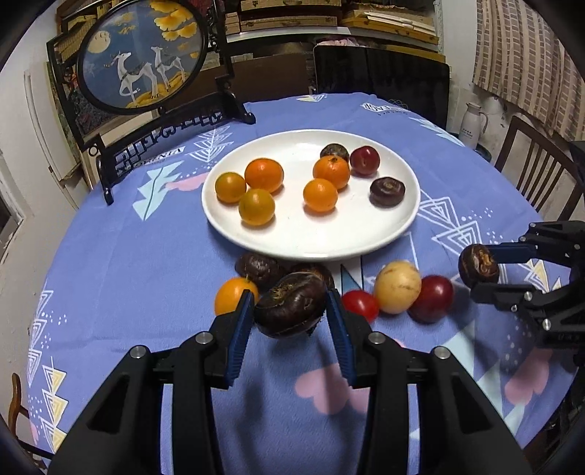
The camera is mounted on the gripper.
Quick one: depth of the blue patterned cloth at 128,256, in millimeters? 235 millimeters
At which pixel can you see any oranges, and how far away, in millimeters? 332,173, 241 millimeters
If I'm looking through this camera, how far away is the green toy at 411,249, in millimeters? not in view
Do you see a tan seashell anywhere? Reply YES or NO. NO
